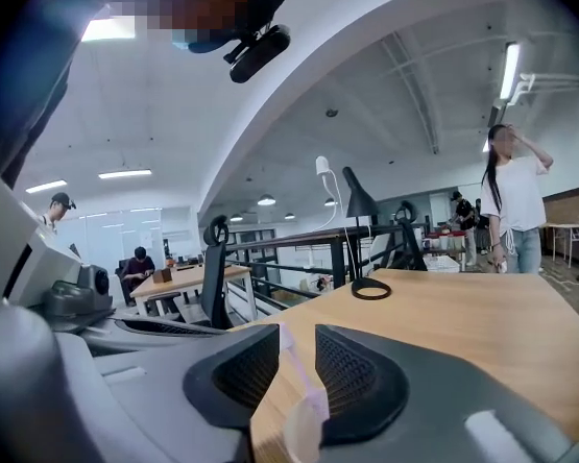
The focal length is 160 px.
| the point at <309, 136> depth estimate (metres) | 3.4 |
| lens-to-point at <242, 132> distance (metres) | 1.5 |
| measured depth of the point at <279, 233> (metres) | 5.5 |
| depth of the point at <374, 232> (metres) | 1.0 |
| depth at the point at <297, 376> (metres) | 0.2 |
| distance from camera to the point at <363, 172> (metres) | 5.1 |
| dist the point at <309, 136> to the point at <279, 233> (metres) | 3.2 |
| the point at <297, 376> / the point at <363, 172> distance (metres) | 6.0 |
